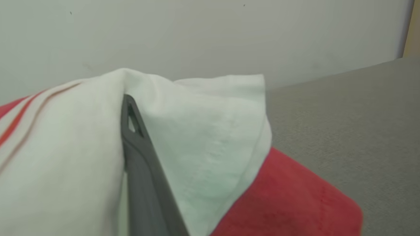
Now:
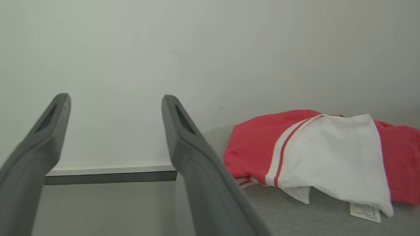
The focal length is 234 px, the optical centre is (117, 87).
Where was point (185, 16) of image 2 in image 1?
[91, 31]
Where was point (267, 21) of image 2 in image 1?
[161, 30]
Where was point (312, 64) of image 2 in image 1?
[203, 61]
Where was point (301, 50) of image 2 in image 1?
[193, 51]
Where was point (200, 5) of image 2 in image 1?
[104, 20]
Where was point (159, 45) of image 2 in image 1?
[72, 58]
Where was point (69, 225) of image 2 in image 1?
out of view
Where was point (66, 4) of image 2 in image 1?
out of view
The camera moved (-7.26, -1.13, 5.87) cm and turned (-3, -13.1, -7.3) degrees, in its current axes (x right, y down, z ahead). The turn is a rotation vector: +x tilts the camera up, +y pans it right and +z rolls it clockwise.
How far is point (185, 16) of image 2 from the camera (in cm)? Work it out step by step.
Match in image 1: (91, 31)
Lens distortion: small
Corrected for the turn = (91, 31) rotated by (3, 13.1, 7.3) degrees = (153, 18)
Shift in x = 153 − 185 = -32 px
Pixels from centre = 153 − 117 = 36 px
Depth = (focal length × move right − pixels from centre × move ahead) / shift = (234 × (-7.26) − 36 × 5.87) / (-32) = (-1698.84 − 211.32) / (-32) = -1910.16 / (-32) = 59.7 cm
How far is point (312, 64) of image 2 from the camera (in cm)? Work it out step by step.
Match in image 1: (203, 61)
Lens distortion: too large to triangulate
Depth by eye ≈ 61.5 cm
